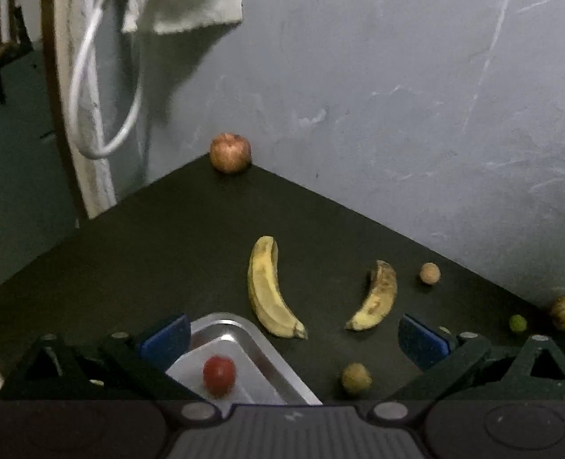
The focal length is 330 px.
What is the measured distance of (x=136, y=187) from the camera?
0.763m

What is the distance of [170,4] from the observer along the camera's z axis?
374mm

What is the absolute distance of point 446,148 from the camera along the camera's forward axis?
1.184 ft

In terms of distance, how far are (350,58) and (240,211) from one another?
250mm

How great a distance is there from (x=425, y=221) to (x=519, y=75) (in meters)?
0.238

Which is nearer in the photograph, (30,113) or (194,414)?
(194,414)

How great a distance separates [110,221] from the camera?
15.67 inches

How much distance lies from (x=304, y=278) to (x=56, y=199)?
995mm

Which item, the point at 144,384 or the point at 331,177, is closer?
the point at 144,384

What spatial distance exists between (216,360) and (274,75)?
14.90 inches

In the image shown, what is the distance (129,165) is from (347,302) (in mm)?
612

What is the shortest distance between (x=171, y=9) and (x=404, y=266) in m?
0.493

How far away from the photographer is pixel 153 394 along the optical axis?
0.066m

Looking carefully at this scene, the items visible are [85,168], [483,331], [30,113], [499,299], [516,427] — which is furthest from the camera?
[30,113]

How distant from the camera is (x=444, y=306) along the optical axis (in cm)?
36.4

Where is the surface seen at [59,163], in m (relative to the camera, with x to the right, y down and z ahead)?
(-0.744, -0.220, 0.894)

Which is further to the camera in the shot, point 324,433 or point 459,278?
point 459,278

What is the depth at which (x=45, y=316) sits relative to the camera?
276mm

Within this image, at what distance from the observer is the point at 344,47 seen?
0.362 metres

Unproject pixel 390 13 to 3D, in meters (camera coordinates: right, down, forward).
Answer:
(0.123, -0.254, 0.307)

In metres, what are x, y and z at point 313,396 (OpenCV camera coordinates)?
(0.025, 0.141, 0.251)

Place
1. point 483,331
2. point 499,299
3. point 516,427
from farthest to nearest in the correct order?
point 499,299, point 483,331, point 516,427

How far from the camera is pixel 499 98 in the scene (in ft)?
0.955
